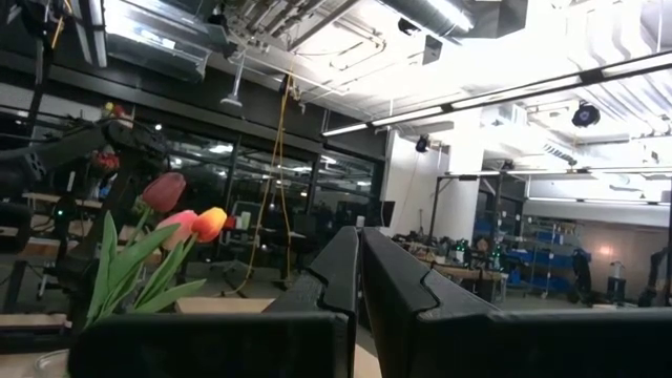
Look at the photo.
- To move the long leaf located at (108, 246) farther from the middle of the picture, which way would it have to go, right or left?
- left
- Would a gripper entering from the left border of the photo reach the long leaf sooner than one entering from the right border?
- yes
